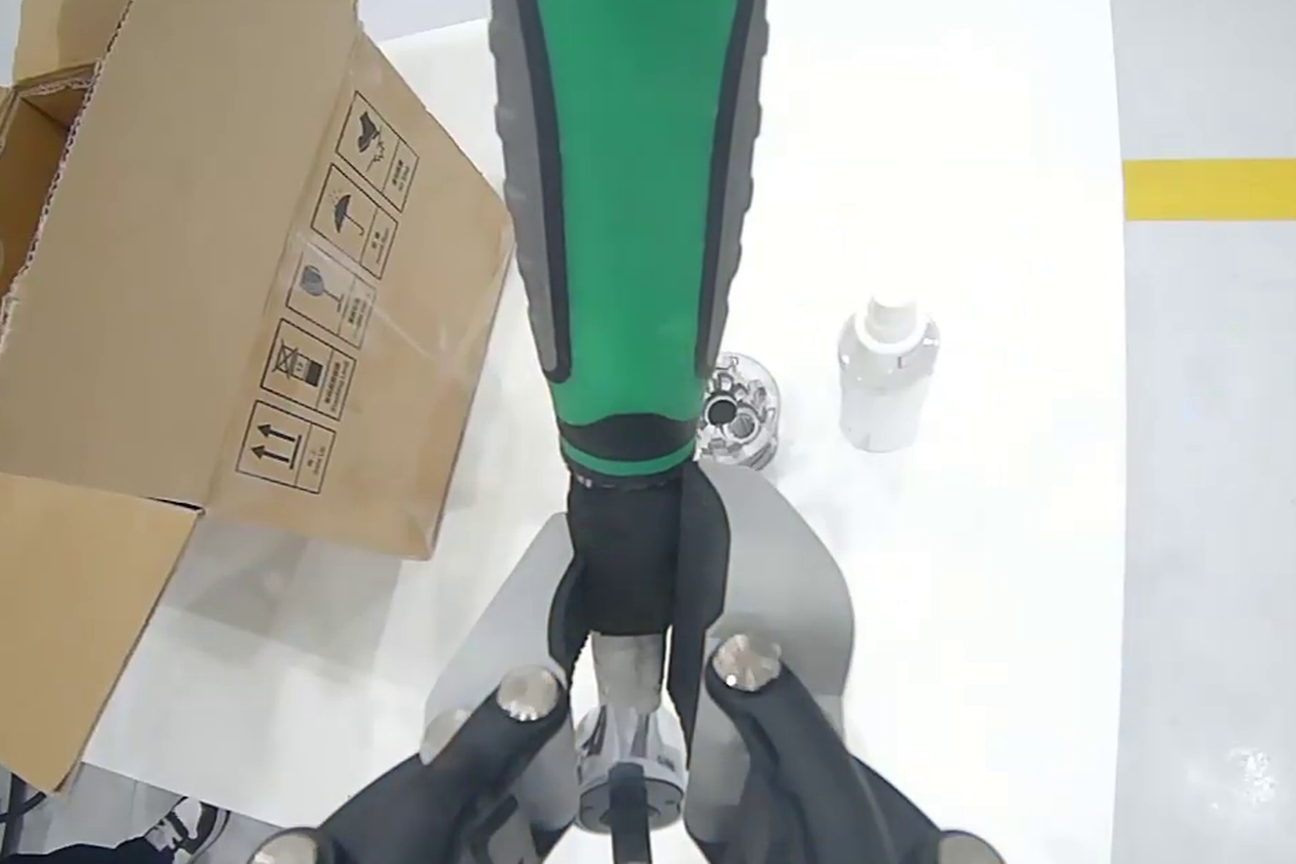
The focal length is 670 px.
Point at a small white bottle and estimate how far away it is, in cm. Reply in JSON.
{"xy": [888, 348], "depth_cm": 25.0}
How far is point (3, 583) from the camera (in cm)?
27.4
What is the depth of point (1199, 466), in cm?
87.3
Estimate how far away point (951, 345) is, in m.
0.350
